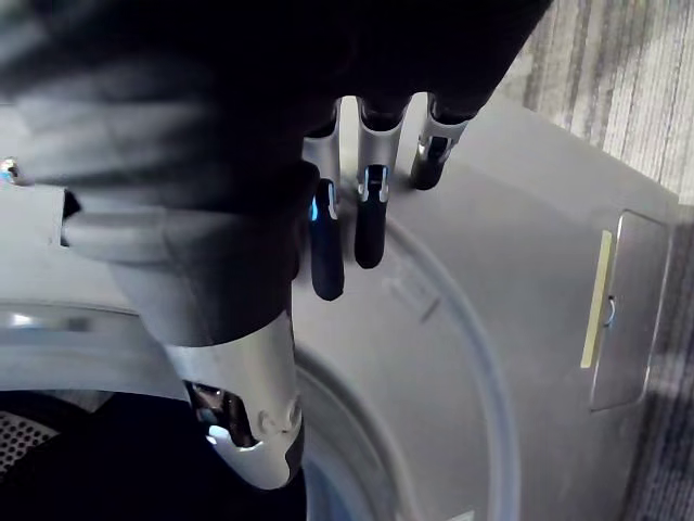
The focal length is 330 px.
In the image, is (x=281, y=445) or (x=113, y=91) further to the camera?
(x=281, y=445)

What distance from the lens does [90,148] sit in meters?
0.04

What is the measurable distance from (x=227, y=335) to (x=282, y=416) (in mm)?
28

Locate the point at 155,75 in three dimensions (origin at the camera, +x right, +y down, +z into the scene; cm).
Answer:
(-2.1, -2.3, 3.8)

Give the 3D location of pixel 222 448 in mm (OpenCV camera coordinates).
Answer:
(-25, 38, 70)

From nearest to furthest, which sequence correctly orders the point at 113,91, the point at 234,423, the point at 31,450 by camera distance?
1. the point at 113,91
2. the point at 234,423
3. the point at 31,450

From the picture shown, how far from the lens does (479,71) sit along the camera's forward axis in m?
0.07

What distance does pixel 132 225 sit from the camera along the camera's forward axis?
48mm

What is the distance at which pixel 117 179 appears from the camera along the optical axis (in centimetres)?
4.6

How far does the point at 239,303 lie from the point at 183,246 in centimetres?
1.2

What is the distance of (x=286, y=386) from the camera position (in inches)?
2.72

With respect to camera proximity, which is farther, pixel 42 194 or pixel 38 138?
pixel 42 194

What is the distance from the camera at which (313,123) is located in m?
0.06

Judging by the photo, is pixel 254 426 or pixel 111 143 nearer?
pixel 111 143

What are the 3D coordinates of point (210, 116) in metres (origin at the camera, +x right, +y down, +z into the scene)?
(-0.016, -0.019, 0.041)

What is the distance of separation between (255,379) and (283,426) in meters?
0.02

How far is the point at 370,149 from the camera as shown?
0.13m

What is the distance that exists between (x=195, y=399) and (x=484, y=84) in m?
0.09

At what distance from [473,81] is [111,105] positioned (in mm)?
68

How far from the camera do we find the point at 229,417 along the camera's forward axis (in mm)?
66

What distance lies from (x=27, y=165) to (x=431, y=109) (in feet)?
0.35

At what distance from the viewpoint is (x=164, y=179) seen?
45mm

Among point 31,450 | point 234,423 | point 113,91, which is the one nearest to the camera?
point 113,91
